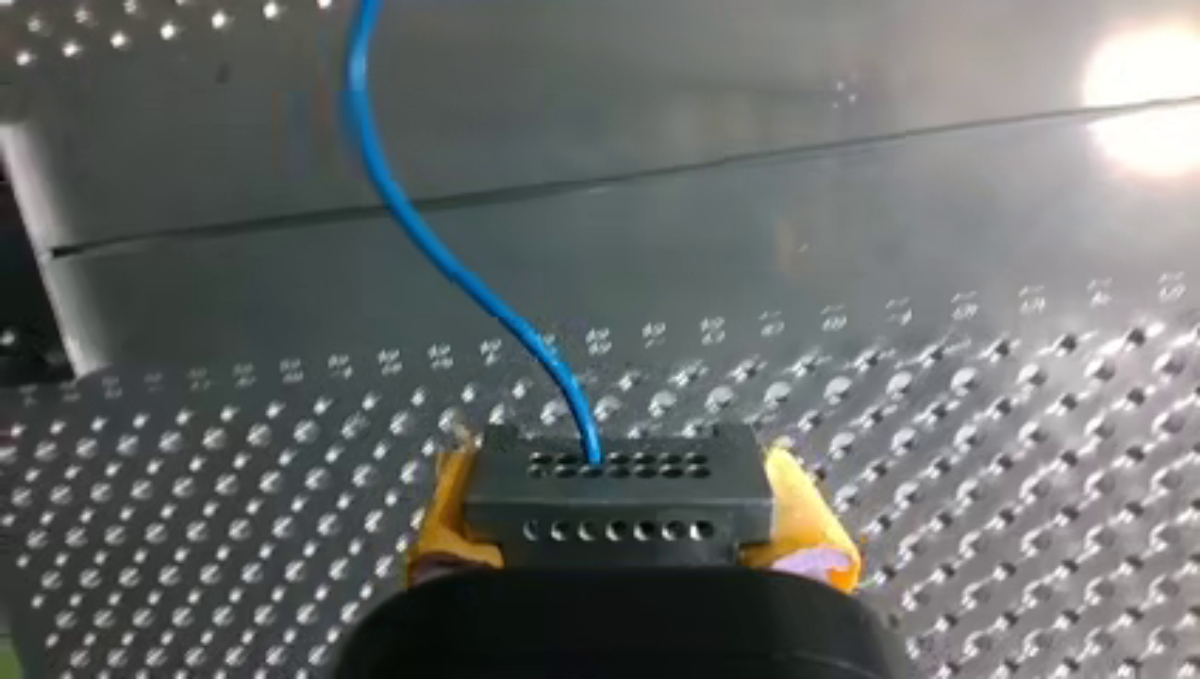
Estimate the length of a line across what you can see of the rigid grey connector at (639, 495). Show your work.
Physical size ≈ 4.0 cm
Opposite edges: (465, 495), (771, 495)
Size in pixels = 771 - 465 = 306 px
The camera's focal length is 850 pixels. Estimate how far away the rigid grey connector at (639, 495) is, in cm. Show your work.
Depth = focal length * physical size / size in pixels = 850 * 4.0 / 306 = 11.1 cm
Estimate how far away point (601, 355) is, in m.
0.299
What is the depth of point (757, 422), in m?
0.297
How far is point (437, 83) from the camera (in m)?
0.281
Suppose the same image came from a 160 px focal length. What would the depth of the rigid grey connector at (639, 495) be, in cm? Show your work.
Depth = focal length * physical size / size in pixels = 160 * 4.0 / 306 = 2.1 cm
